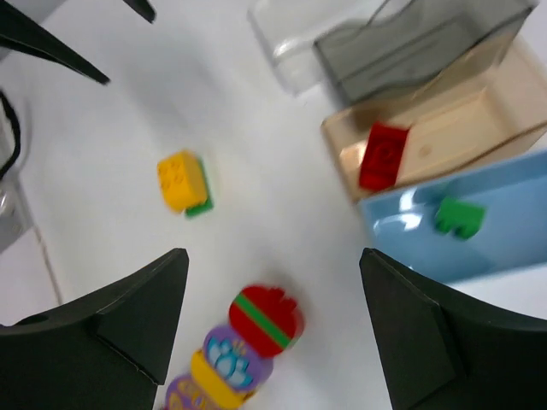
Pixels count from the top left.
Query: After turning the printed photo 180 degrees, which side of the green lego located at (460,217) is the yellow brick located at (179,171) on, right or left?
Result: right
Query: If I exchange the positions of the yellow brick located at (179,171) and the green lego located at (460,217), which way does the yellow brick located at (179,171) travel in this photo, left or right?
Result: right
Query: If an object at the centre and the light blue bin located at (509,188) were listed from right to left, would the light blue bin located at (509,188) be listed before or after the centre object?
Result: before
